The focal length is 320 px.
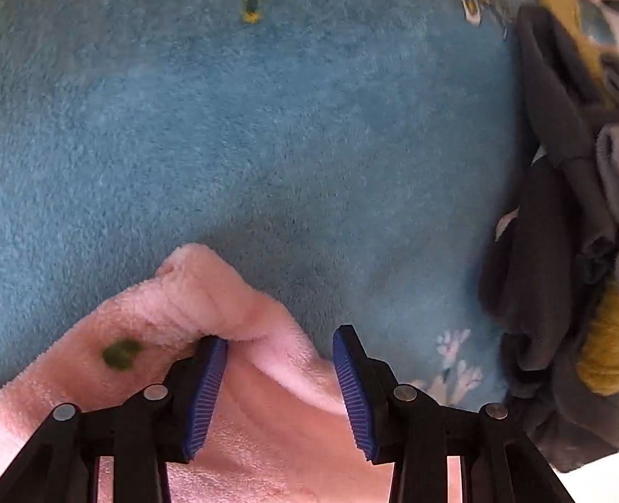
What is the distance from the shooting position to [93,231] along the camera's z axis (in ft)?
0.267

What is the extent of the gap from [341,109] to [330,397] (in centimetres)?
11.4

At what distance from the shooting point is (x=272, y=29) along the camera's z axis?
0.093m

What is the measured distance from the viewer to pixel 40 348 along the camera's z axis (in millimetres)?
77

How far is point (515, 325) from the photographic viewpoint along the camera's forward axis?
0.468ft

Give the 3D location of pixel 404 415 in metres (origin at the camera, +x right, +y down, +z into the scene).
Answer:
(0.025, 0.041, 0.069)

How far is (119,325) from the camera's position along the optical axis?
84mm

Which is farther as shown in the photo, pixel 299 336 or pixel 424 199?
pixel 424 199

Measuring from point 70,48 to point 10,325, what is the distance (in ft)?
0.320

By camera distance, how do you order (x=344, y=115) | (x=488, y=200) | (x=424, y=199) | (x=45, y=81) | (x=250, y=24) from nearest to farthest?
(x=45, y=81)
(x=250, y=24)
(x=344, y=115)
(x=424, y=199)
(x=488, y=200)

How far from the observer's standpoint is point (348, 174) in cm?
11.6

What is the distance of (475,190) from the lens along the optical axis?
151mm

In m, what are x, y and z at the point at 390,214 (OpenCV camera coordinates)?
(0.034, -0.015, 0.128)

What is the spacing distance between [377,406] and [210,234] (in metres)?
0.072

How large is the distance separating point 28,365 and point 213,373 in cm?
7.1

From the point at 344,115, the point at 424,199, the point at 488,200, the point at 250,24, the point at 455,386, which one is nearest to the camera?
the point at 250,24

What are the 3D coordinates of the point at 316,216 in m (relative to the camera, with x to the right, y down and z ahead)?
(0.002, -0.013, 0.114)

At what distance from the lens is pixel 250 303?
0.331 feet

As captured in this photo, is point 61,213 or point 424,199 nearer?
point 61,213

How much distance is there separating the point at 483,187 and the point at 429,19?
0.308ft

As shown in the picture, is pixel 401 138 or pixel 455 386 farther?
pixel 455 386

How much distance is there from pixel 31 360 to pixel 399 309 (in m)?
0.156

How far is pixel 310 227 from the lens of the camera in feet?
0.373
